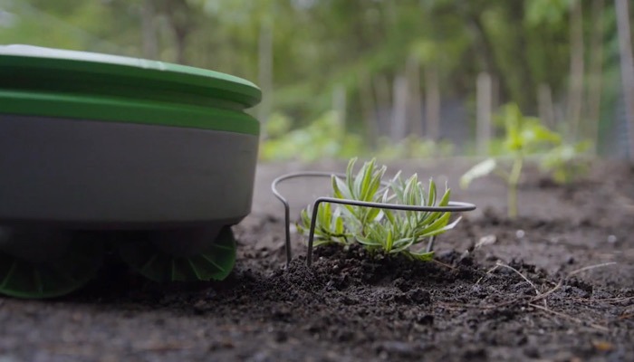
The Euclidean distance from the wire loop located at x=347, y=202 to the green leafy plant in background located at x=380, y=220 measures 62 mm.
In the real scene, the twig on soil located at x=569, y=318 and the narrow green leaf located at x=441, y=229 are separated by 81 mm, point to point.
A straight line from pixel x=51, y=96 to pixel x=75, y=288 would be 94 mm long.
Measured point to point, pixel x=27, y=287 and pixel x=111, y=72 are 107 mm apart.
The picture puts the wire loop located at x=347, y=202 at a depth of 359 mm.
